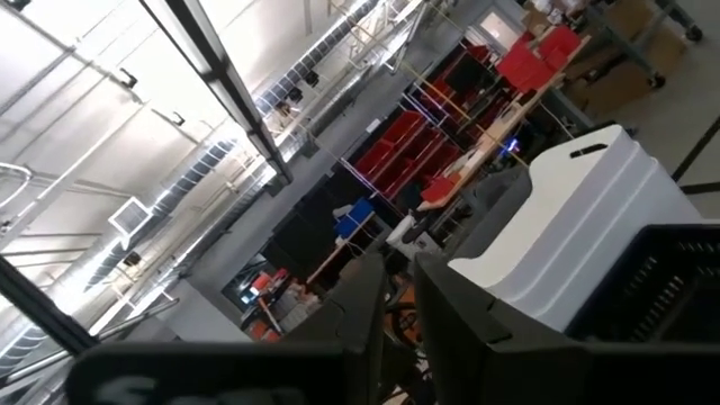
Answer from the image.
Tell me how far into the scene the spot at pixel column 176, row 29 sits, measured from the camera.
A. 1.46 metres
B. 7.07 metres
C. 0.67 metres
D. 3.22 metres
A.

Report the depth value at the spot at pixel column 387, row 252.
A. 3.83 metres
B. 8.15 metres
A.

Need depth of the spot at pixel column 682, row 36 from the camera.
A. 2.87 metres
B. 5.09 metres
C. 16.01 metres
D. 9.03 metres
A.

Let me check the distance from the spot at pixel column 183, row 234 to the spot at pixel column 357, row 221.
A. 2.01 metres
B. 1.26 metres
A.

